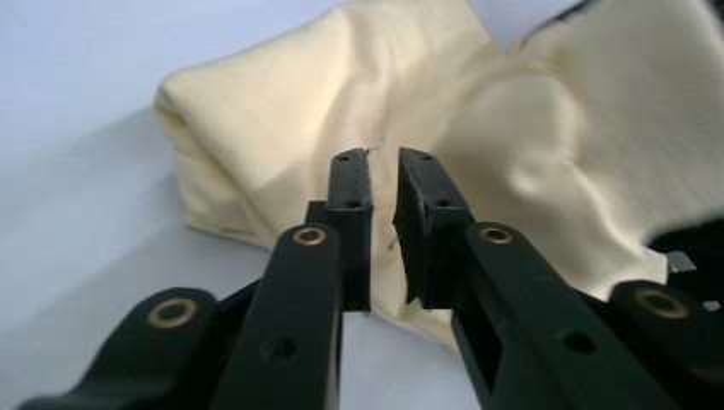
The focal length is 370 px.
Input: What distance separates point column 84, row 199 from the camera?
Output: 0.131 m
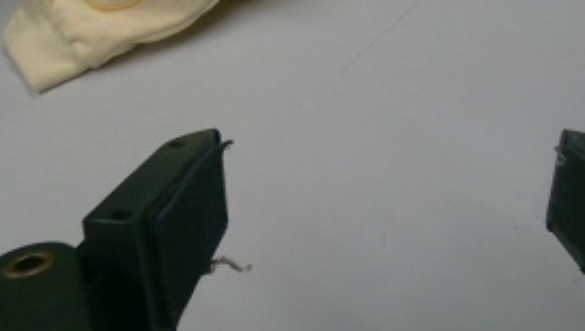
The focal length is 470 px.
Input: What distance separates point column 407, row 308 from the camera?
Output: 0.157 m
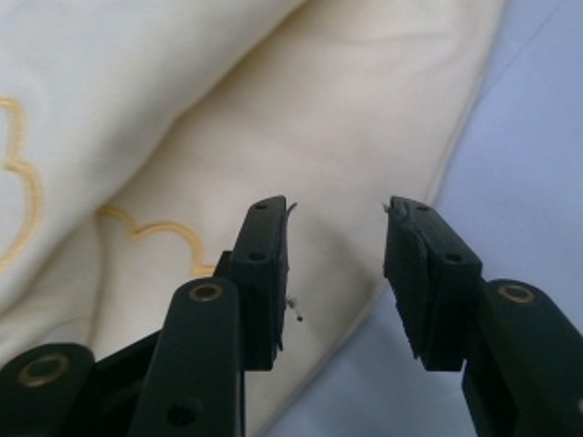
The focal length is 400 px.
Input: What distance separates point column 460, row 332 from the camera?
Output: 0.078 m
